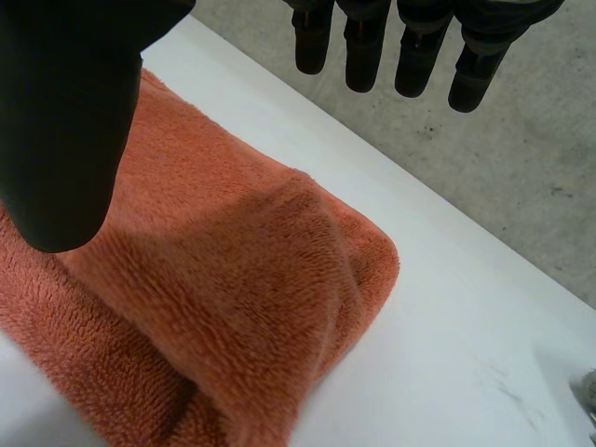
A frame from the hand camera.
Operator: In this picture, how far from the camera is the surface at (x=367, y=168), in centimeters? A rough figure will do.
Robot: 59 centimeters
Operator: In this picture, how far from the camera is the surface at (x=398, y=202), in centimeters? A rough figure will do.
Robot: 54 centimeters
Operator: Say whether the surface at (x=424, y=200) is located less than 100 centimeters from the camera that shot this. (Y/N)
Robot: Y
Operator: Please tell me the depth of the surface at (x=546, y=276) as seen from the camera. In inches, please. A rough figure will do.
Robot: 22 inches
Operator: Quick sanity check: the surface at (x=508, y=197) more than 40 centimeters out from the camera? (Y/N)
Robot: Y
